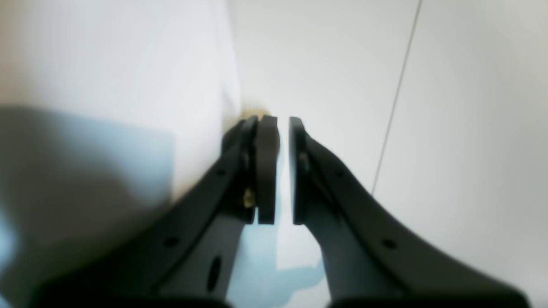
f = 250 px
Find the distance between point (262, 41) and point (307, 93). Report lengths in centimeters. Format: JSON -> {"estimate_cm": 3.5}
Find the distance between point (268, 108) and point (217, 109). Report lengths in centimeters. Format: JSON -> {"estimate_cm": 2.6}
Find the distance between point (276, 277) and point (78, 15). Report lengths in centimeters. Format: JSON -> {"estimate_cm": 14.5}
